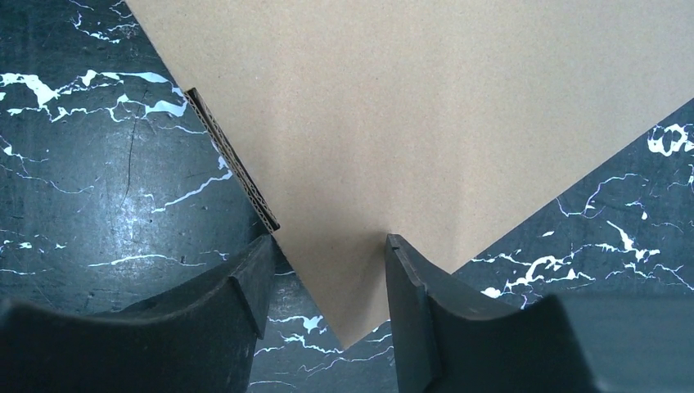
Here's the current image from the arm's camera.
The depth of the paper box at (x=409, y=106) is 147 millimeters.
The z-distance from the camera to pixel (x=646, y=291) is 286 millimeters.
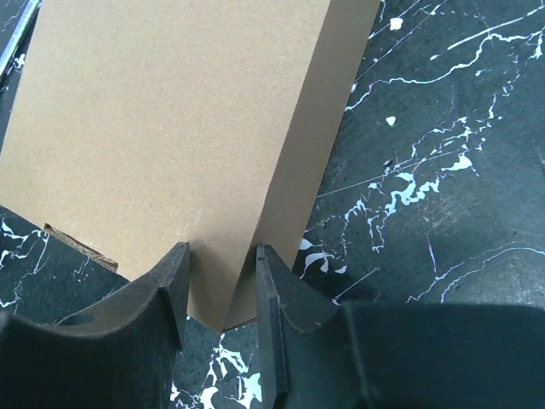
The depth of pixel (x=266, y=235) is 149 millimeters.
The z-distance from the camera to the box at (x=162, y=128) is 161 millimeters.
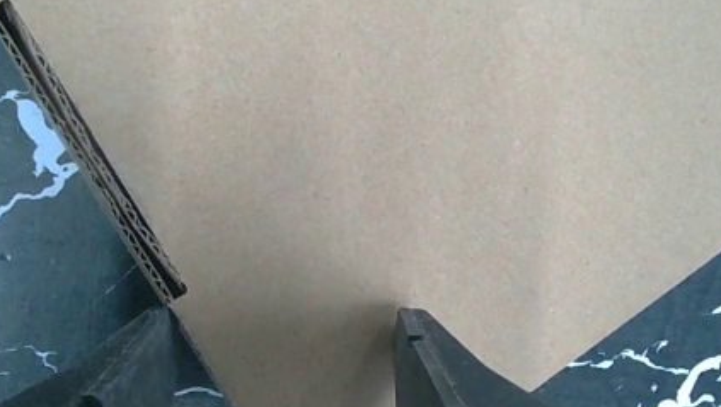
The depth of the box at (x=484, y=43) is 154 millimeters.
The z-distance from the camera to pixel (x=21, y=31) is 125 millimeters.
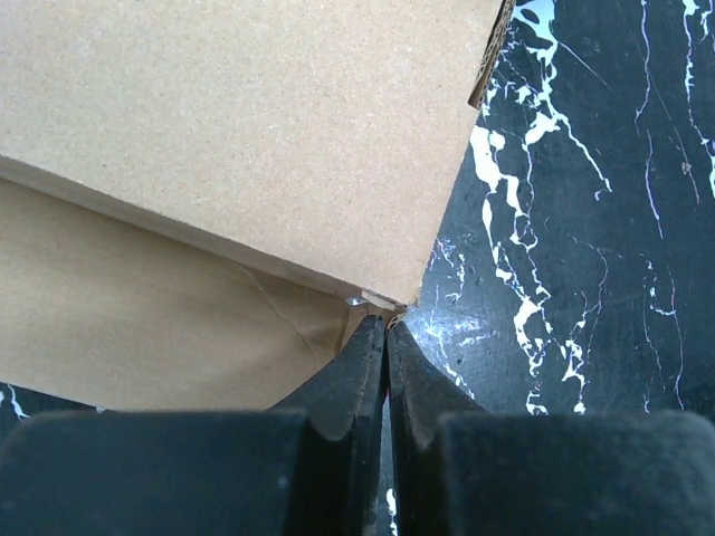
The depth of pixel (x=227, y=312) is 179 millimeters.
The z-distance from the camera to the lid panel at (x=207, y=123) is 124 millimeters.
